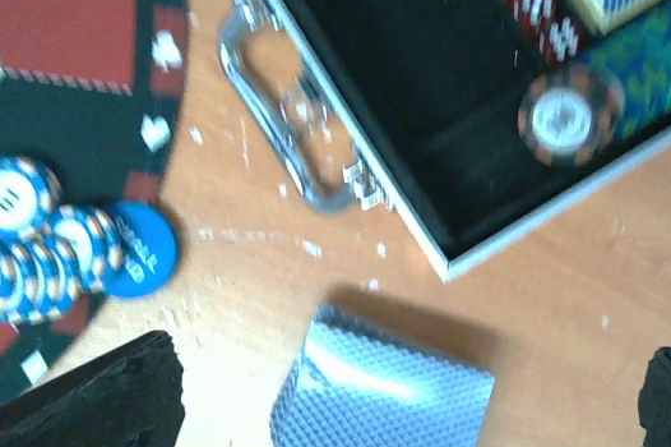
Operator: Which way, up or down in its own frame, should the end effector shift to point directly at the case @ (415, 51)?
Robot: The gripper should go up.
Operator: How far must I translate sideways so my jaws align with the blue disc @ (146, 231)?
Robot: It's 131 mm left.
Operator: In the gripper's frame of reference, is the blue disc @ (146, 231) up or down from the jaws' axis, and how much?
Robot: Move 57 mm down.
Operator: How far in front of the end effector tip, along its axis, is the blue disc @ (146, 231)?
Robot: Looks like 134 mm.
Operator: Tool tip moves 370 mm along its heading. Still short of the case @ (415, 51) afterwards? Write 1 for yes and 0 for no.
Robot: 0
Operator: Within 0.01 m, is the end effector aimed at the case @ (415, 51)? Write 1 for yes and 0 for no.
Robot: 0
